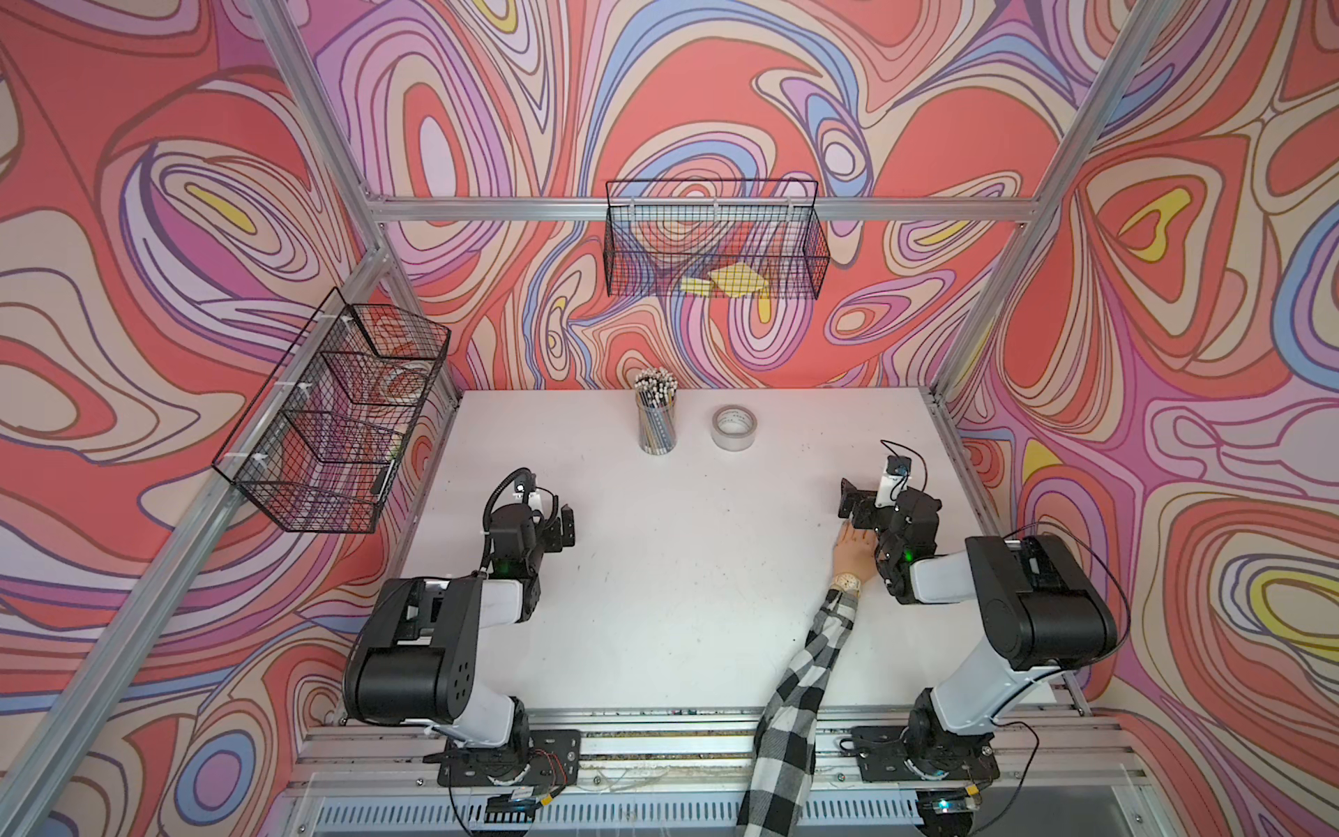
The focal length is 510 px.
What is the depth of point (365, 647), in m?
0.460
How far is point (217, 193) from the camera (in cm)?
62.7
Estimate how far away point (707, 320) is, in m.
1.128
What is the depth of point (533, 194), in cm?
91.6
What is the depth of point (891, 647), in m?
0.855
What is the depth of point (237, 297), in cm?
65.4
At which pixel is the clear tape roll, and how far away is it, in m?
(732, 427), 1.151 m
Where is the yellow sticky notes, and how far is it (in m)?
(734, 280), 0.932 m
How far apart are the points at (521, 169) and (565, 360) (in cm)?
42.2
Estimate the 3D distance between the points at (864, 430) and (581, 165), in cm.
79.4
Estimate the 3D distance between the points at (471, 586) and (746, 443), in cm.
73.3
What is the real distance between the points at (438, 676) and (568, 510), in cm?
44.5
